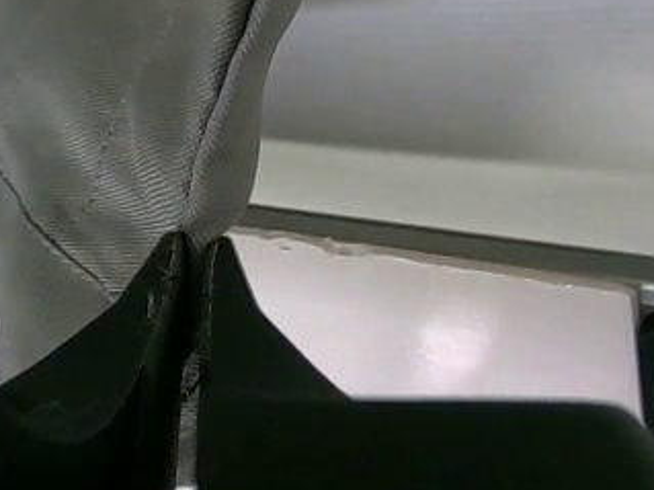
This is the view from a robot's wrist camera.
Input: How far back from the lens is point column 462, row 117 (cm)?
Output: 25.5
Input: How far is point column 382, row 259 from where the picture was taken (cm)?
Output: 31.4
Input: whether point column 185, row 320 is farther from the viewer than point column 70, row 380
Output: yes
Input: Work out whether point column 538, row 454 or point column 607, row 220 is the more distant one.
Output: point column 607, row 220
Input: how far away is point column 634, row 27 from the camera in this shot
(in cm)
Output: 21.0
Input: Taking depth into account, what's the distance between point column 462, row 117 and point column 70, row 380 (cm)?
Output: 19.5
